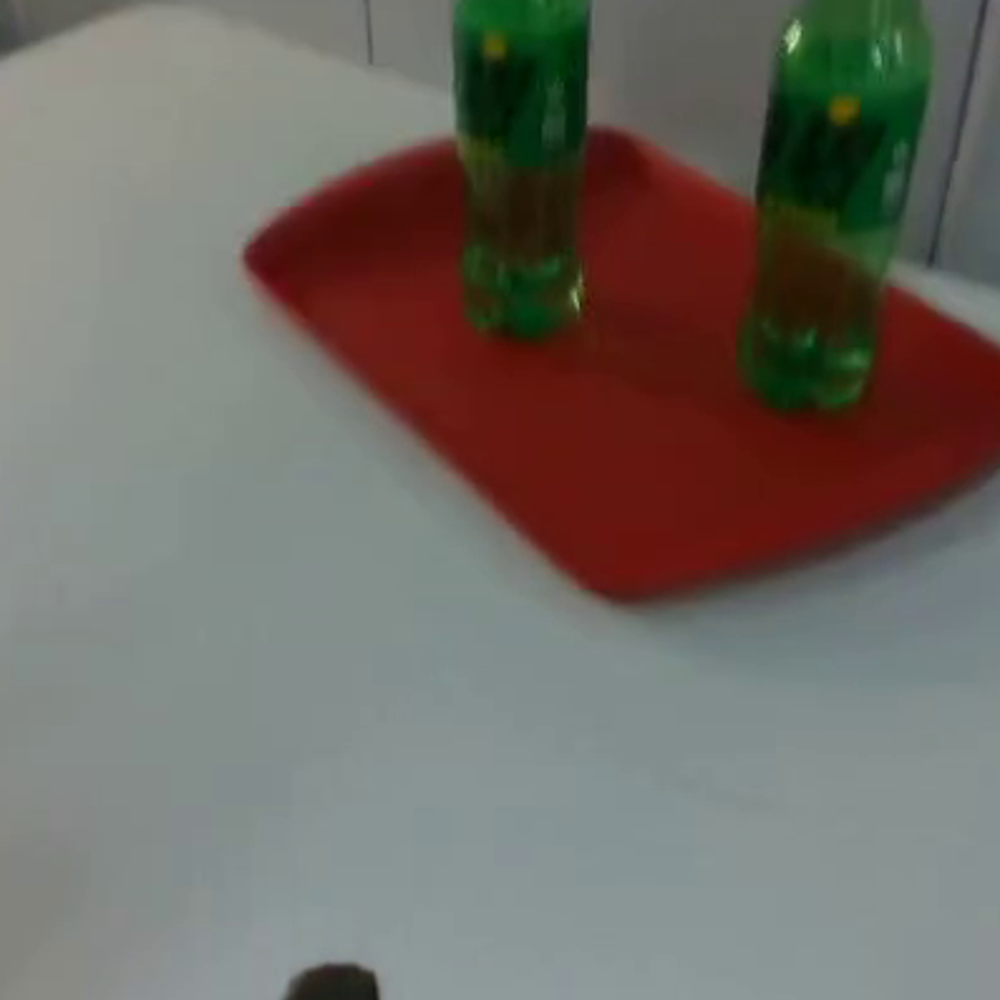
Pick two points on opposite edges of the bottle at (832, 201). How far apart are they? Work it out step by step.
Real span: about 6.0 cm
Edges: (758, 190), (902, 213)
Apparent span = sqrt((902 - 758)^2 + (213 - 190)^2) = 146 px
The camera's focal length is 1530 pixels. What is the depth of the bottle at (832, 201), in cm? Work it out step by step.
Depth = focal length * real span / apparent span = 1530 * 6.0 / 146 = 62.9 cm
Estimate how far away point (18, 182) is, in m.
0.913
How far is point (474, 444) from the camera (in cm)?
69.4
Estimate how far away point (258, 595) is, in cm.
62.9
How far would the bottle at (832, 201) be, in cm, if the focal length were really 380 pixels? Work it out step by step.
Depth = focal length * real span / apparent span = 380 * 6.0 / 146 = 15.6 cm
